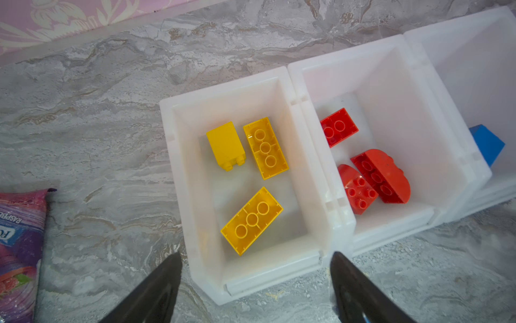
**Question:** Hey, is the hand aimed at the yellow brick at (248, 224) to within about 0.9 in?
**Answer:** nope

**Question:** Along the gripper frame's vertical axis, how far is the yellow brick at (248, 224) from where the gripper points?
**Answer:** 2.3 in down

